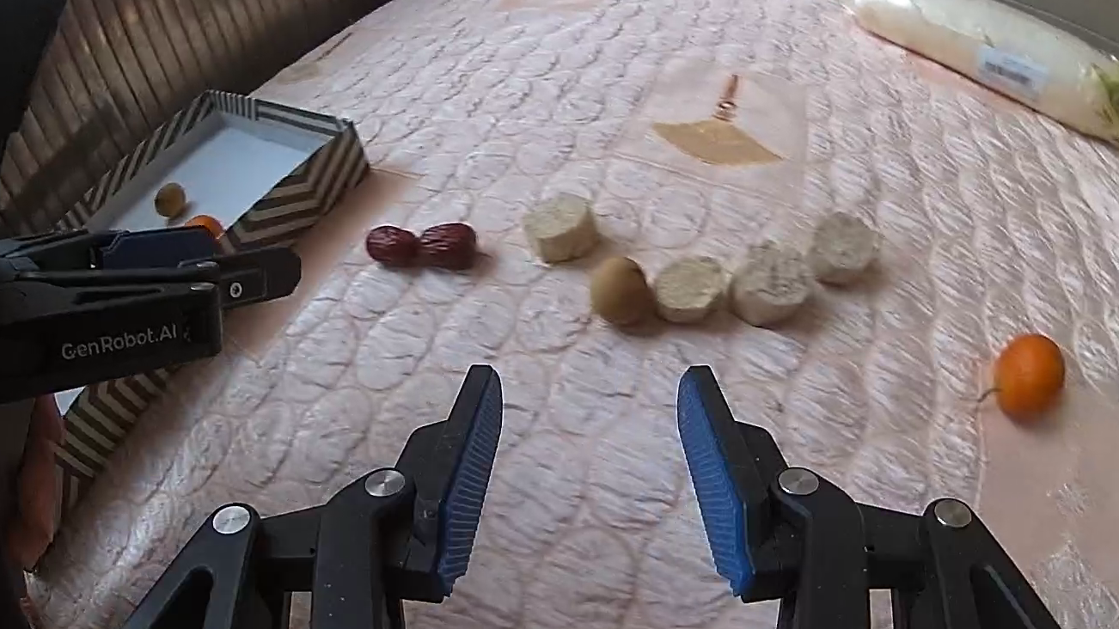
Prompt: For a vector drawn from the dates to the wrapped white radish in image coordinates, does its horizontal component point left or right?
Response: Right

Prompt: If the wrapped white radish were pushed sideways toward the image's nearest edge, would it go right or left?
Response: Right

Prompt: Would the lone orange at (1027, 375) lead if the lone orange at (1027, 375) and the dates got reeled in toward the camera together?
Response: Yes

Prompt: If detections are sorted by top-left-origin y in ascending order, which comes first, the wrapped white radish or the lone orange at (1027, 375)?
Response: The wrapped white radish

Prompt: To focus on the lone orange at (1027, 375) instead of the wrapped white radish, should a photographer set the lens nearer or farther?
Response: Nearer

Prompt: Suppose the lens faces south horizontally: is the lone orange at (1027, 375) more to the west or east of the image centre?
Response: West

